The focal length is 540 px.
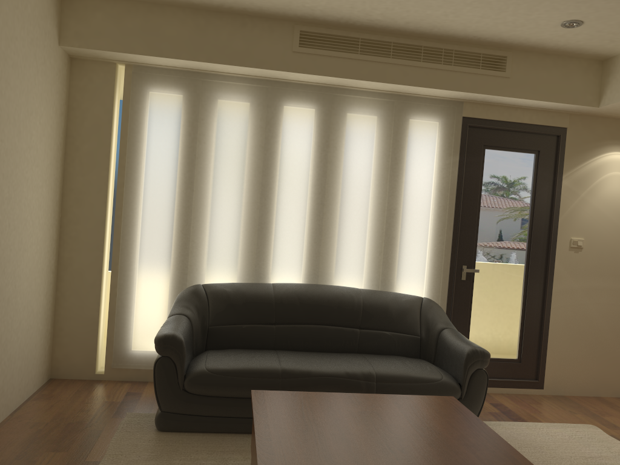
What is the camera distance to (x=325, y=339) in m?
4.19

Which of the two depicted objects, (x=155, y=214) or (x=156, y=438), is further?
(x=155, y=214)

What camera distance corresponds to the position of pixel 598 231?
196 inches

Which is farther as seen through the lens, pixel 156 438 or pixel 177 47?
pixel 177 47

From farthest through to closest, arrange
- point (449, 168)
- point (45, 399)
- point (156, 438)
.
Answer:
point (449, 168) → point (45, 399) → point (156, 438)

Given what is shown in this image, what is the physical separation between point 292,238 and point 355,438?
2.34 m

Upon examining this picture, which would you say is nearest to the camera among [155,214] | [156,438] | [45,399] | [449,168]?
[156,438]

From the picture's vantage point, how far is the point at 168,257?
4.45m

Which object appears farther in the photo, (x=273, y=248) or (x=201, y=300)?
(x=273, y=248)

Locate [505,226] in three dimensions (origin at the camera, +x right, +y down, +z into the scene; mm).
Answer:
(1794, -58, 4917)

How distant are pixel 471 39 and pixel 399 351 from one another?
257cm

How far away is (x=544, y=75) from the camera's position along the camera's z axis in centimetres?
453

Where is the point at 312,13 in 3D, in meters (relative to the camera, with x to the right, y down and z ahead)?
(0.02, -1.65, 4.04)

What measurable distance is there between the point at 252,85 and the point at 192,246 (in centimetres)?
143

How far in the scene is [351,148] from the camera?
462cm

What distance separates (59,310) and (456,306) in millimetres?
3386

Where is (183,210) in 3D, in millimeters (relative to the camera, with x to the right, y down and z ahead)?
(-1050, -183, 4444)

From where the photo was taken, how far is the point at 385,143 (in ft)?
15.3

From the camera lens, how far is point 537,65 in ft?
14.8

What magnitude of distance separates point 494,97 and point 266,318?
265 centimetres

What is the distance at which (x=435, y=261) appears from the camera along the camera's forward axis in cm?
476

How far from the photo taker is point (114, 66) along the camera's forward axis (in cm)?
435

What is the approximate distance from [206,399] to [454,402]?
5.16 feet
